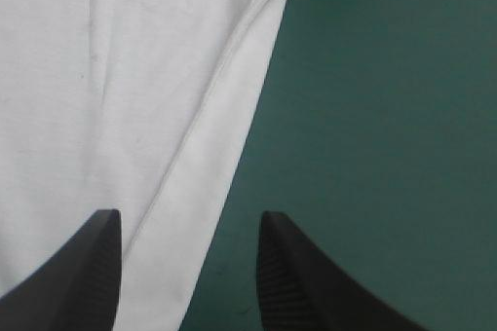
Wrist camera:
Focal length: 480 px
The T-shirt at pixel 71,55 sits 208 mm from the gripper's fingertips.
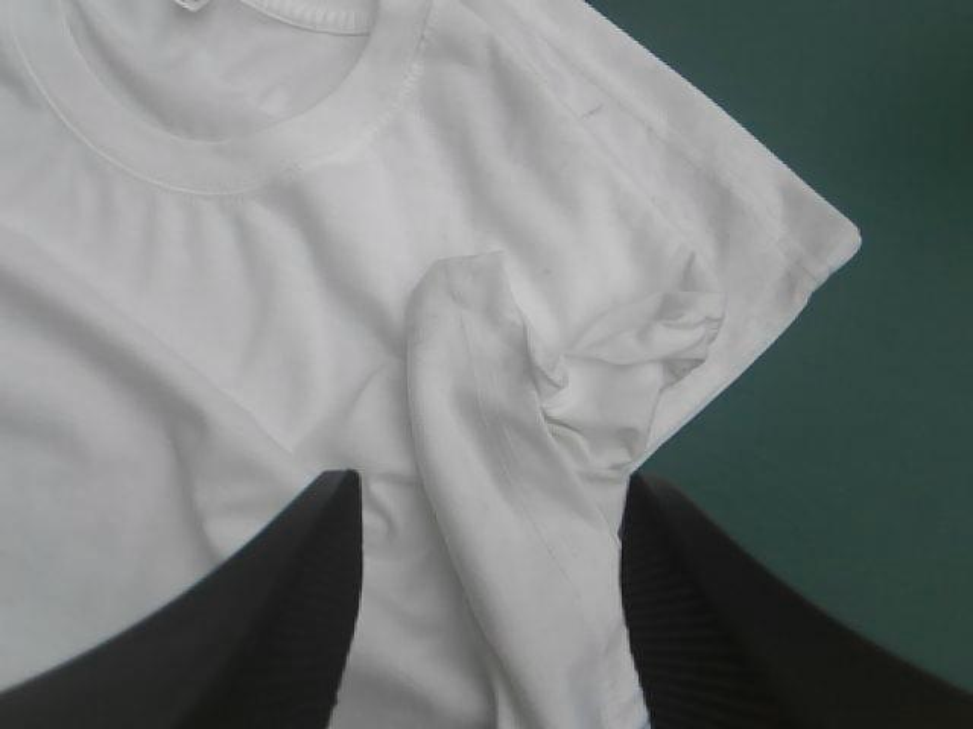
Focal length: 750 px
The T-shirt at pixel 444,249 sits 174 mm from the gripper's fingertips.
